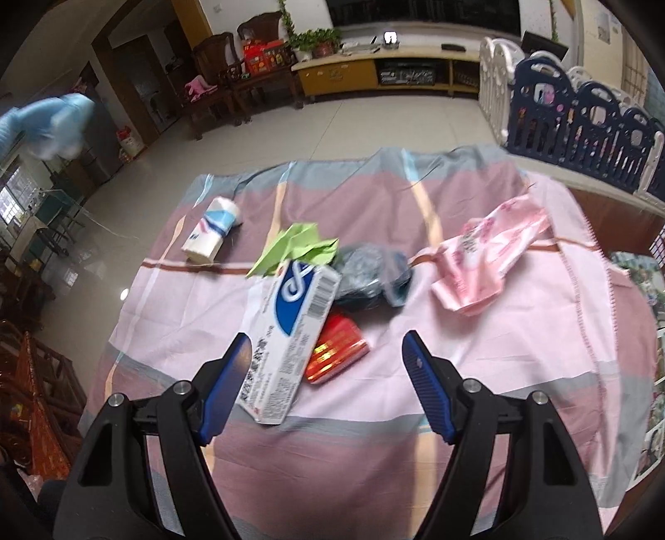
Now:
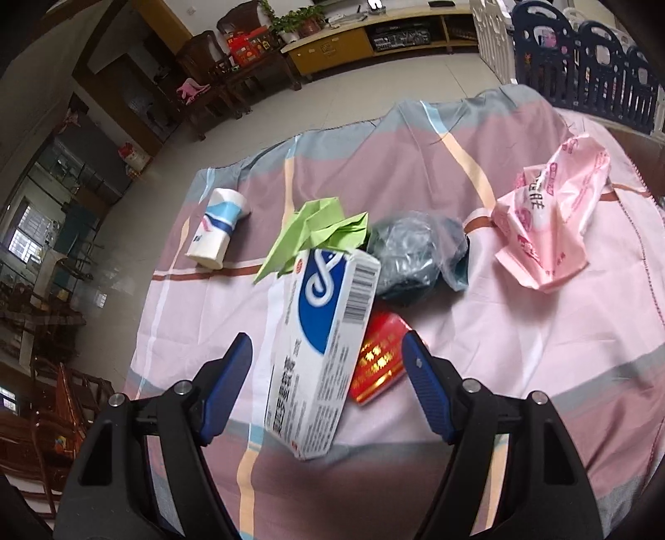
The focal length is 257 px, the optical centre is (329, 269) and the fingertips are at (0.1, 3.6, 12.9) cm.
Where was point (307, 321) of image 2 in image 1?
[281, 312]
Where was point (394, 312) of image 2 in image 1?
[346, 315]
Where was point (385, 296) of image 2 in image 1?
[340, 301]
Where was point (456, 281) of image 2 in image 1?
[395, 300]
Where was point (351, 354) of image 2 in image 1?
[310, 340]
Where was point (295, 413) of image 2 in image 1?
[261, 383]
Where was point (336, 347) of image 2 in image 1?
[299, 333]
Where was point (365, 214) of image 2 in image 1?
[335, 240]
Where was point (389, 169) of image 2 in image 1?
[362, 206]
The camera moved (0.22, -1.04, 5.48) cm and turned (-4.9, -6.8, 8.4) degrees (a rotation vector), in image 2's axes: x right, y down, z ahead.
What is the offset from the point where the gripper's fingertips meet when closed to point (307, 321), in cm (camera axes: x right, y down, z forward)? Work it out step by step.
Match in image 1: (281, 312)
Lens distortion: small
Without the rotation = (281, 312) rotated by (4.9, 6.8, -8.4) degrees = (317, 293)
Shift in y = 293 - 321 = -28 px
Pixels from centre = 293 - 269 = 24 px
Depth = (focal length * move down - pixels from centre * move ahead) / shift = (257 * (-1.04) - 24 * 5.48) / (-28) = (-267.28 - 131.52) / (-28) = -398.8 / (-28) = 14.2 cm
Right of the camera = (x - centre x) * depth / focal length = (307 - 329) * 14.2 / 257 = -1.2 cm
Down from the camera = (y - centre y) * depth / focal length = (321 - 269) * 14.2 / 257 = 2.9 cm
Offset = (right, down, depth) - fingertips = (-1.2, 2.9, 14.2) - (0.1, 3.6, 12.9) = (-1.3, -0.7, 1.3) cm
Between the fingers? maybe
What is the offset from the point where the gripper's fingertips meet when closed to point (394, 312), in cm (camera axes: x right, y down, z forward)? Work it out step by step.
Match in image 1: (346, 315)
Lens distortion: small
Without the rotation = (346, 315) rotated by (4.9, 6.8, -8.4) degrees = (382, 288)
Shift in y = 288 - 312 = -24 px
Pixels from centre = 288 - 269 = 19 px
Depth = (focal length * move down - pixels from centre * move ahead) / shift = (257 * (-1.04) - 19 * 5.48) / (-24) = (-267.28 - 104.12) / (-24) = -371.4 / (-24) = 15.5 cm
Right of the camera = (x - centre x) * depth / focal length = (394 - 329) * 15.5 / 257 = 3.9 cm
Down from the camera = (y - centre y) * depth / focal length = (312 - 269) * 15.5 / 257 = 2.6 cm
Offset = (right, down, depth) - fingertips = (3.9, 2.6, 15.5) - (0.1, 3.6, 12.9) = (3.8, -1.0, 2.6) cm
Between the fingers? no
